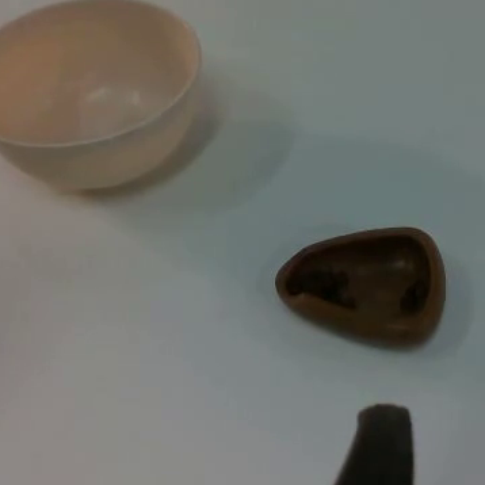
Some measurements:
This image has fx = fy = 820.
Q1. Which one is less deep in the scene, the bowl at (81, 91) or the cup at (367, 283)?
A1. The cup.

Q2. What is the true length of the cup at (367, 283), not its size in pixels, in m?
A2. ~0.095 metres.

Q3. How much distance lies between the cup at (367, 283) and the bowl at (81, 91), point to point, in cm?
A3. ~25.6 centimetres.

